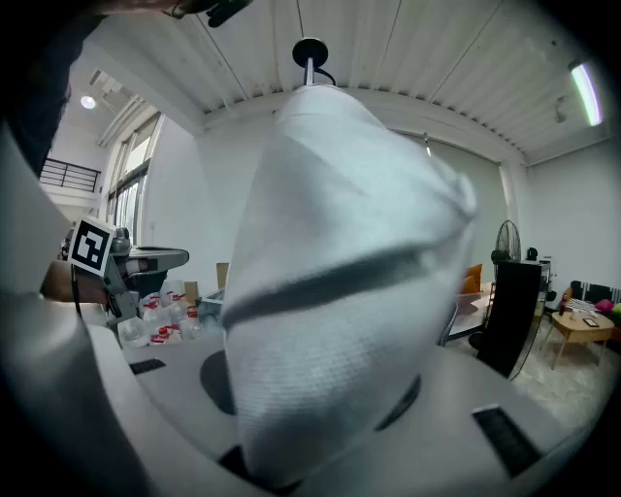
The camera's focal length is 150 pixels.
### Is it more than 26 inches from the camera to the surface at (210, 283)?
yes

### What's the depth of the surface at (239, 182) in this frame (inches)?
51.8 inches

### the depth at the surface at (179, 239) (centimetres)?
132.0 centimetres

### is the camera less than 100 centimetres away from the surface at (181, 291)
no

